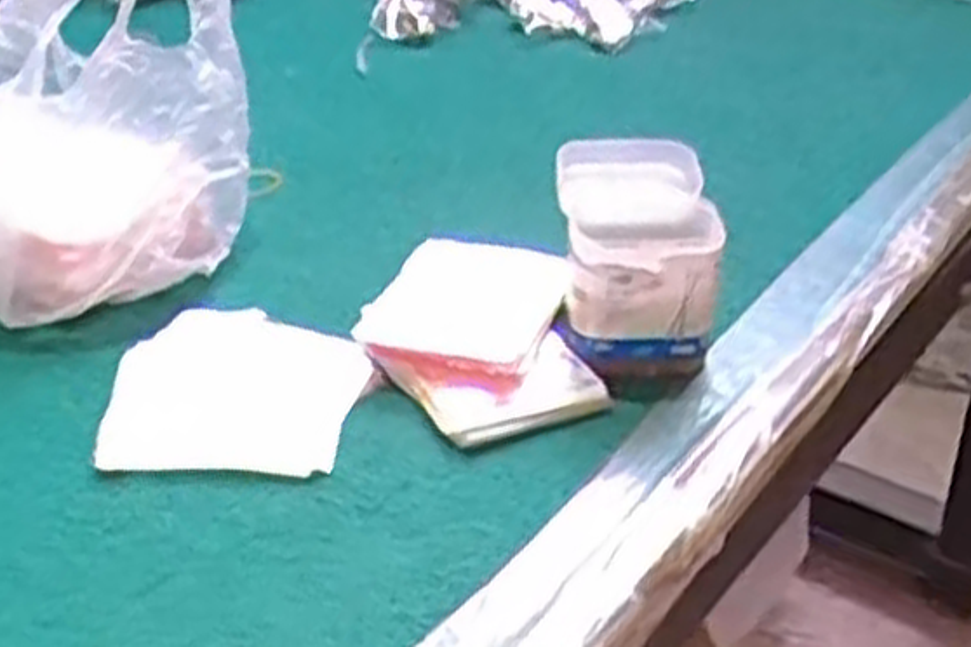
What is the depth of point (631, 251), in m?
0.569
